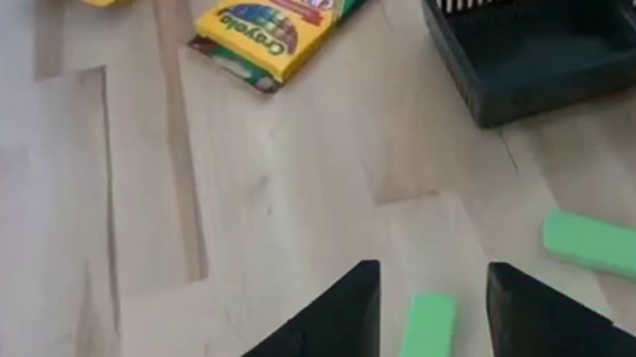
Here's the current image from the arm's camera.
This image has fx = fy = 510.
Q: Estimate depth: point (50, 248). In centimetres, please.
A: From the viewpoint of this photo, point (50, 248) is 27.6 centimetres away.
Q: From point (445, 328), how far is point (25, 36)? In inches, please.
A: The straight-line distance between point (445, 328) and point (25, 36) is 12.5 inches.
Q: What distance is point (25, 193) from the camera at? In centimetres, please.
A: Point (25, 193) lies at roughly 29.4 centimetres from the camera.
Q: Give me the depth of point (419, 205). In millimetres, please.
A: From the lens, point (419, 205) is about 261 millimetres away.
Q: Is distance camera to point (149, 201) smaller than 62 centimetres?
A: Yes
